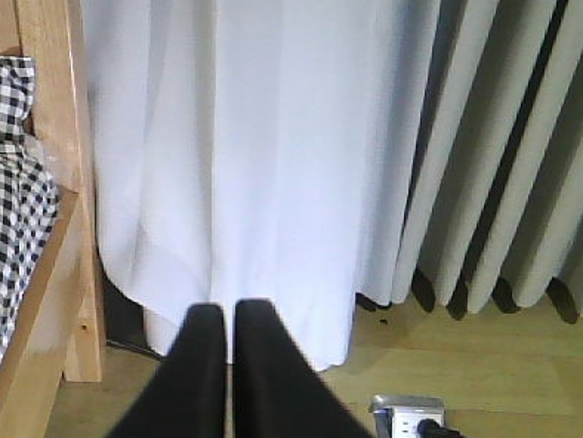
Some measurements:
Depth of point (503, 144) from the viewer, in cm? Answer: It's about 123.0 centimeters away.
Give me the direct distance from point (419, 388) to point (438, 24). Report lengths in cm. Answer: That's roughly 63.1 centimeters.
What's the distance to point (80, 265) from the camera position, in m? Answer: I'd say 1.057 meters.
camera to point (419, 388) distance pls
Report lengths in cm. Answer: 134.0 centimeters from the camera.
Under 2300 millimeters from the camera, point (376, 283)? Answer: yes
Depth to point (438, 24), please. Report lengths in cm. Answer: Depth: 111.0 centimeters.
